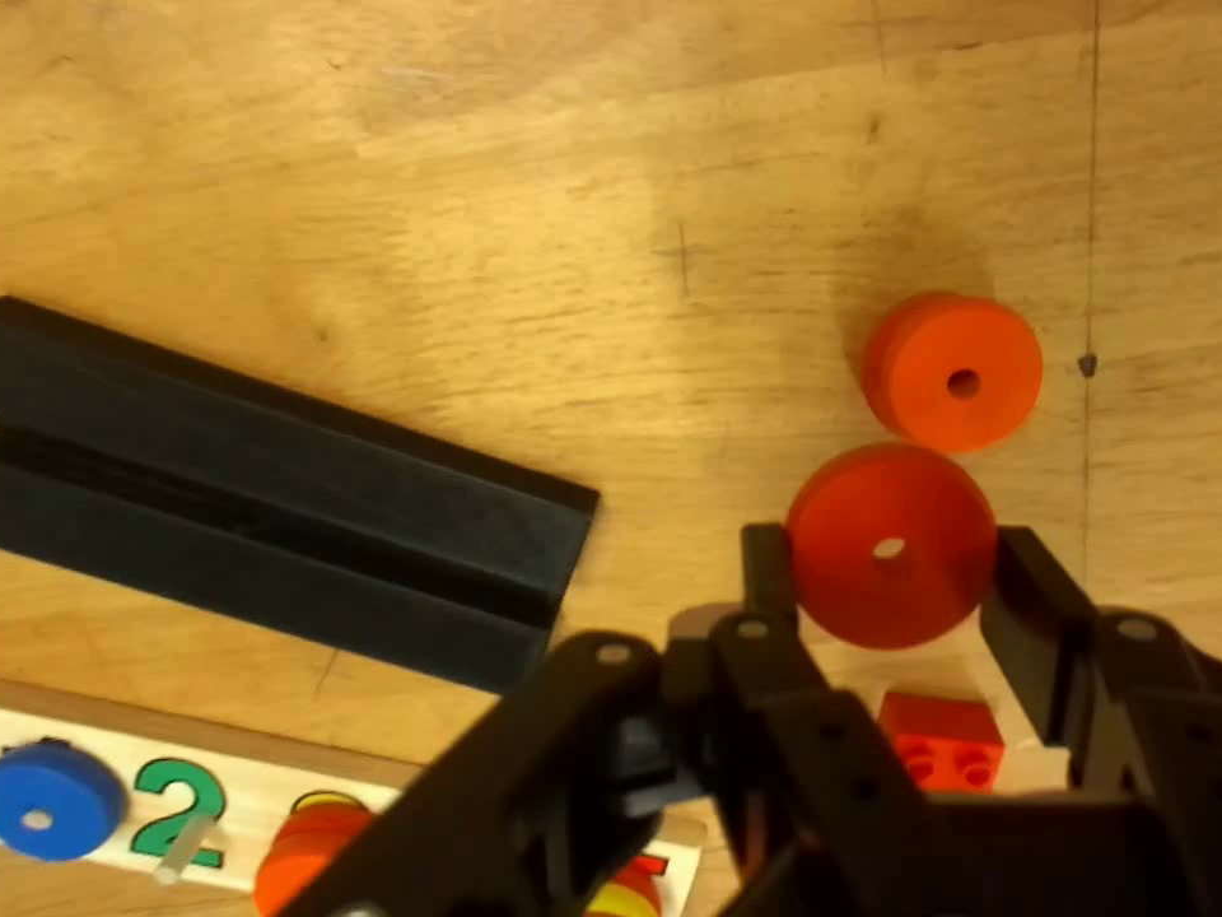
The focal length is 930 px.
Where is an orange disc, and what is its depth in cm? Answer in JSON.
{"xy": [952, 348], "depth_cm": 20.6}
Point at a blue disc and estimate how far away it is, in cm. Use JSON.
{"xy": [47, 791], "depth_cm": 26.0}
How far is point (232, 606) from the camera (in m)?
0.245
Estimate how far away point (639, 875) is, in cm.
28.4
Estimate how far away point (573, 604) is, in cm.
26.2
